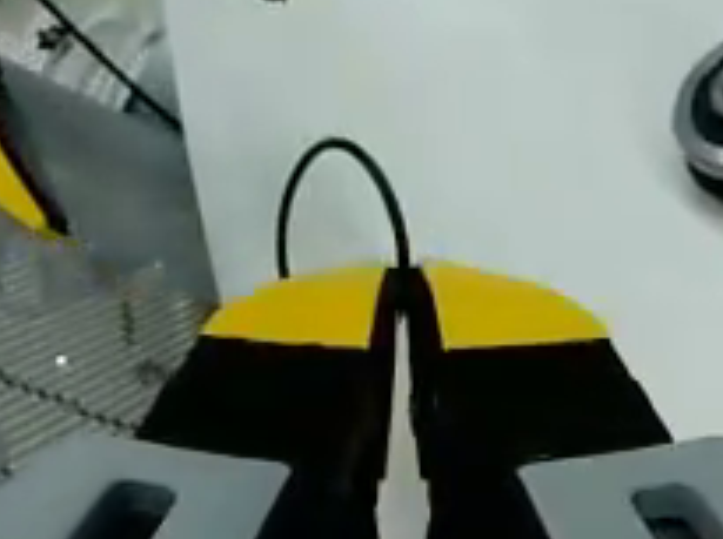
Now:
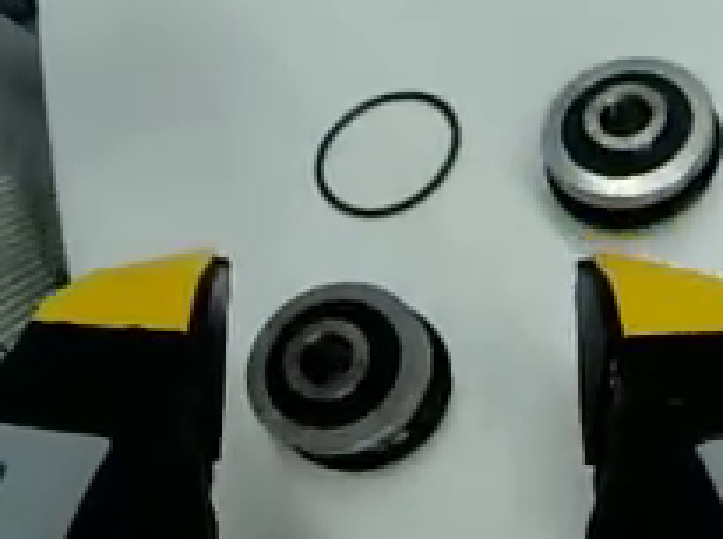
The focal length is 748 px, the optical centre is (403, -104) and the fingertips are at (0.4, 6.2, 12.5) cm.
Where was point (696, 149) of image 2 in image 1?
out of view
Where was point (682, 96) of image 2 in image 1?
out of view
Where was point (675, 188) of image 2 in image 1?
out of view
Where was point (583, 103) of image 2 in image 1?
[709, 83]
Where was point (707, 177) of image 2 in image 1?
out of view
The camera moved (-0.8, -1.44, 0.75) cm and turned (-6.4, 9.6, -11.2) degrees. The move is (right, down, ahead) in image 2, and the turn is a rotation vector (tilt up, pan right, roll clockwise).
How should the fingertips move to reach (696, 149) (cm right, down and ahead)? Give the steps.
Match in image 1: out of view, so can't triangulate
Estimated depth ≈ 15.1 cm
Right of the camera ≈ 6.5 cm
Down from the camera ≈ 5.7 cm
Offset = (right, down, depth) − fingertips = (6.5, 5.7, 15.1) − (0.4, 6.2, 12.5) = (6.1, -0.5, 2.6) cm
Is that point where the fingertips would close? no
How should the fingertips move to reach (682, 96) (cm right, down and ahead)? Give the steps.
Match in image 1: out of view, so can't triangulate
Estimated depth ≈ 16.4 cm
Right of the camera ≈ 6.6 cm
Down from the camera ≈ 4.8 cm
Offset = (right, down, depth) − fingertips = (6.6, 4.8, 16.4) − (0.4, 6.2, 12.5) = (6.2, -1.4, 3.9) cm
Is that point where the fingertips would close? no
